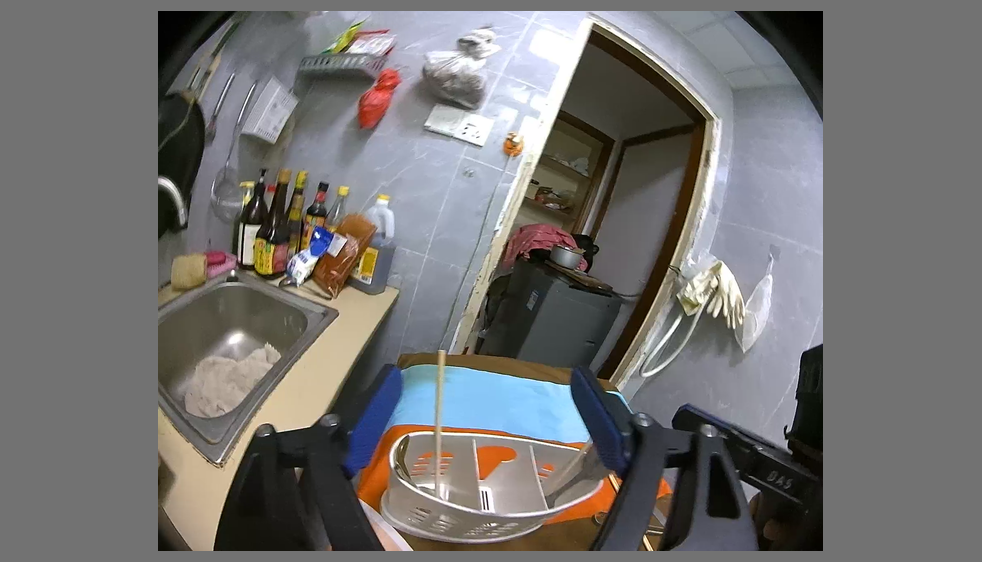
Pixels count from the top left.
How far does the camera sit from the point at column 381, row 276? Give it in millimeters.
Roughly 630 mm
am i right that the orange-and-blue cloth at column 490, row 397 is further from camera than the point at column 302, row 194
Nope
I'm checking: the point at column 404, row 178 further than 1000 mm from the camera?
Nope
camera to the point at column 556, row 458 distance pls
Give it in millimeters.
Roughly 210 mm
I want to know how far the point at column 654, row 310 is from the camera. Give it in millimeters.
Roughly 887 mm
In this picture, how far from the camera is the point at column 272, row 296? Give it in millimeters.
Roughly 418 mm
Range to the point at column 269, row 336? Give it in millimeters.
Roughly 434 mm
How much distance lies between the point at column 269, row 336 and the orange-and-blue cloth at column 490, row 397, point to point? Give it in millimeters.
Roughly 523 mm
